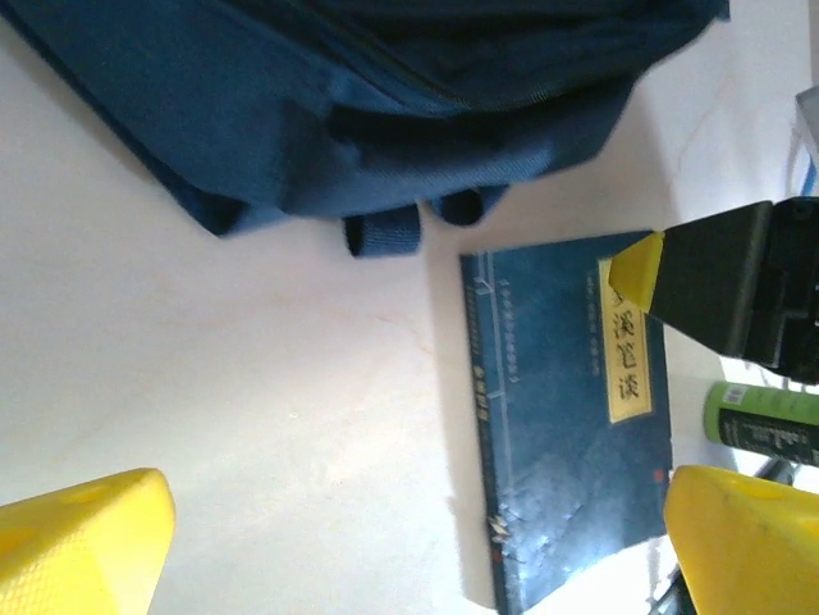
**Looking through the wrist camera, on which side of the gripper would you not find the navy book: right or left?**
Left.

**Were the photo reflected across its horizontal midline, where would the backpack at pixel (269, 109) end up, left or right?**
Left.

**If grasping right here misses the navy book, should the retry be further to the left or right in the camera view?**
Right.

